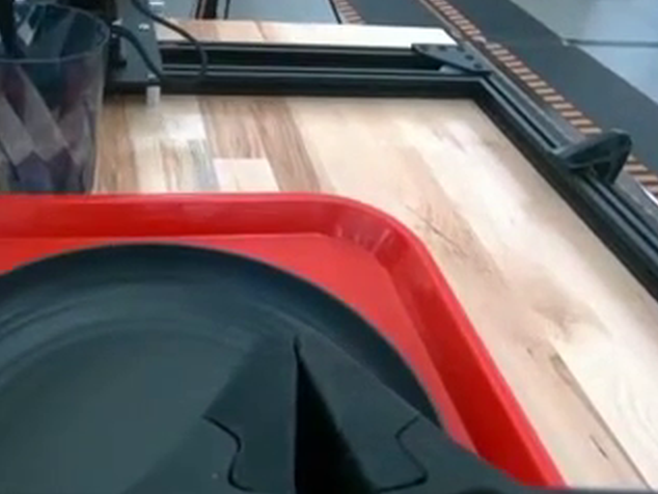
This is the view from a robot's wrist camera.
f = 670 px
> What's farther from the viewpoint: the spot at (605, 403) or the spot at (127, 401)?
spot at (605, 403)
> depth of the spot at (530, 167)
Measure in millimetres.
582
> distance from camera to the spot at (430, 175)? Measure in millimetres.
543
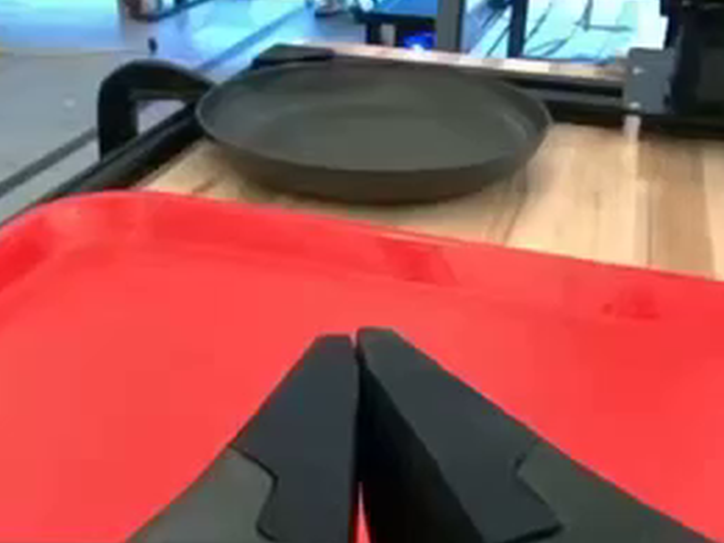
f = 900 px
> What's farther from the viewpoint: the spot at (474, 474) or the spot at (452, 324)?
spot at (452, 324)
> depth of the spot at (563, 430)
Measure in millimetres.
379
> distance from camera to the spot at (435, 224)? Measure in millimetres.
550
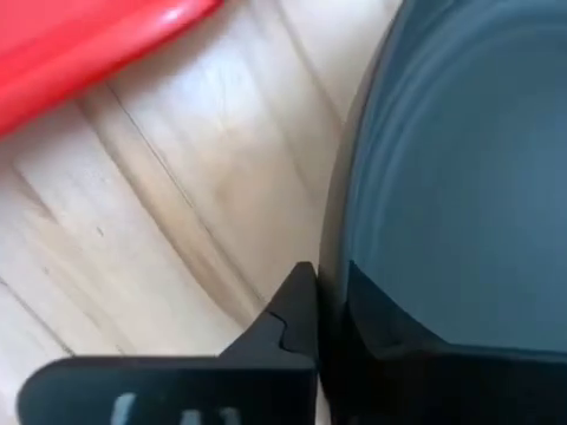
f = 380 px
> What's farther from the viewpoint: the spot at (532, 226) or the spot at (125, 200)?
spot at (532, 226)
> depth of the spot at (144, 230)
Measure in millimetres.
120
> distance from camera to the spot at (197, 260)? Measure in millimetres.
126
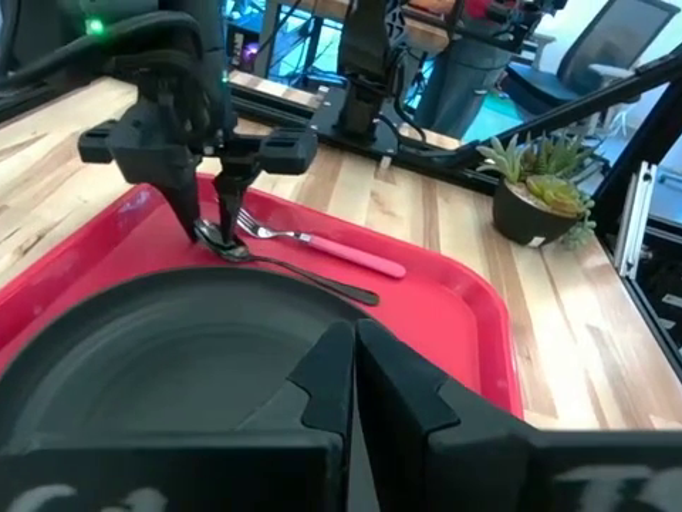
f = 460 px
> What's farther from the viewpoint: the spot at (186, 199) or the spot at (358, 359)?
spot at (186, 199)
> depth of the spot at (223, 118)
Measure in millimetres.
319
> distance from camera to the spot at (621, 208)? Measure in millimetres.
631
